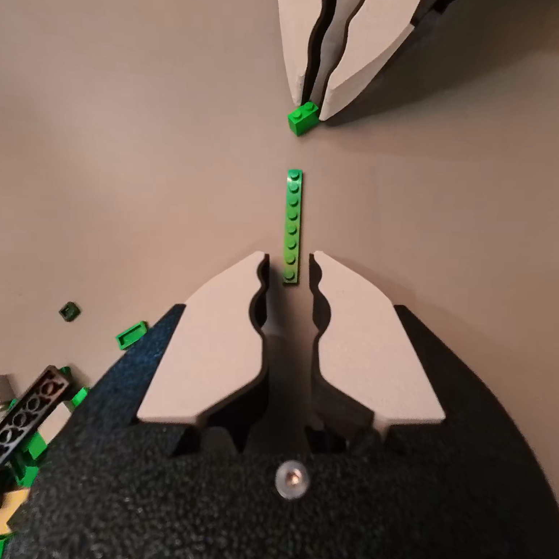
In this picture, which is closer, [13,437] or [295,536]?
[295,536]

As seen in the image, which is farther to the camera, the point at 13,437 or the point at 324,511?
the point at 13,437

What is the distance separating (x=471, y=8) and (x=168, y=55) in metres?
0.20

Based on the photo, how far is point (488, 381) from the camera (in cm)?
11.9

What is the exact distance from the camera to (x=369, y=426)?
64mm

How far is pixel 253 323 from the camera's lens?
0.289 feet

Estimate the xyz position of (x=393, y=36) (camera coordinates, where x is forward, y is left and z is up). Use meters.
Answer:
(0.124, -0.050, 0.105)

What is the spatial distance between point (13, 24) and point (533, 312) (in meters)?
0.42

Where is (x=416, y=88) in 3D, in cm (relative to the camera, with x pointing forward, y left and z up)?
(16.2, -7.9, 10.9)

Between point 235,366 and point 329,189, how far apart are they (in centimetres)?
11.4

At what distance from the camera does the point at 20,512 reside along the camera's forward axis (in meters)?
0.13

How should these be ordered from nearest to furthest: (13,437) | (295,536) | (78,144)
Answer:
(295,536) < (13,437) < (78,144)

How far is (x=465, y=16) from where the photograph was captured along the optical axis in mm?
169

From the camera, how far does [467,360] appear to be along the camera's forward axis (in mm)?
122

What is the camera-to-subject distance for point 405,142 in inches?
6.11

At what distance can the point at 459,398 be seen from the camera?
0.07m

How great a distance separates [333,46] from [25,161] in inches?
8.54

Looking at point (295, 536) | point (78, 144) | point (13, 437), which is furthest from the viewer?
point (78, 144)

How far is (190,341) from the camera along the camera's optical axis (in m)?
0.08

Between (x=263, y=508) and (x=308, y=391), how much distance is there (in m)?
0.09

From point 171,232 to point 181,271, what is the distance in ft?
0.08

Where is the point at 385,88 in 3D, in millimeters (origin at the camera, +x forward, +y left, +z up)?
(167, -62, 111)

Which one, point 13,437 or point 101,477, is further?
point 13,437
